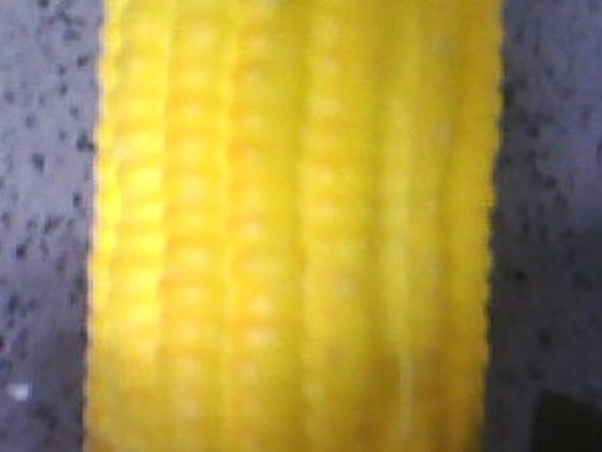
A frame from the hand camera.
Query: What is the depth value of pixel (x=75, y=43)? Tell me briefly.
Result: Looking through the camera, pixel (x=75, y=43) is about 15.1 cm away.
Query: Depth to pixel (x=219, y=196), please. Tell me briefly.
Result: From the lens, pixel (x=219, y=196) is about 10.9 cm away.
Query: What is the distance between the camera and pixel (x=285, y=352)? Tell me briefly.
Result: The camera is separated from pixel (x=285, y=352) by 10.9 cm.
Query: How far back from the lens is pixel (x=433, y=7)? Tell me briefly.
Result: Looking through the camera, pixel (x=433, y=7) is about 11.3 cm away.
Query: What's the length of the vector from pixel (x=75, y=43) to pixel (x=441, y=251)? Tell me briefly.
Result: Pixel (x=75, y=43) and pixel (x=441, y=251) sit about 7.0 cm from each other.
